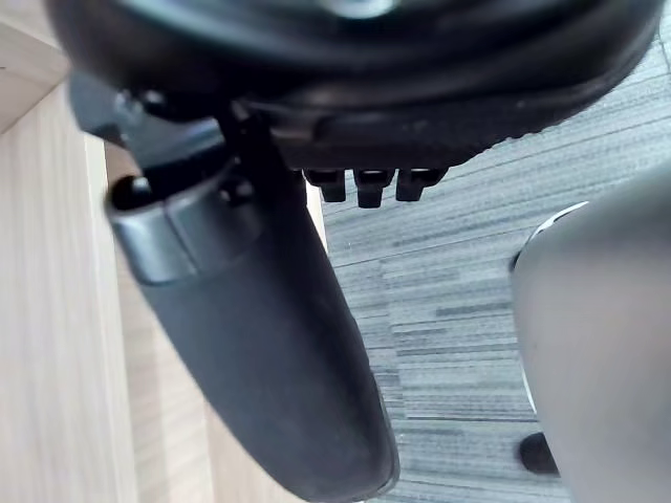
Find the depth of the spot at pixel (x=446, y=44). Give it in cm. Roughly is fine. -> 4 cm
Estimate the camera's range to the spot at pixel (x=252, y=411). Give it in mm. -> 66 mm
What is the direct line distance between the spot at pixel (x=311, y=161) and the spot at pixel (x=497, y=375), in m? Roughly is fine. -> 0.61 m
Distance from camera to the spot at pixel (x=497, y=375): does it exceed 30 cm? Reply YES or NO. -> YES
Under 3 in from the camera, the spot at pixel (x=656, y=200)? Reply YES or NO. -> NO
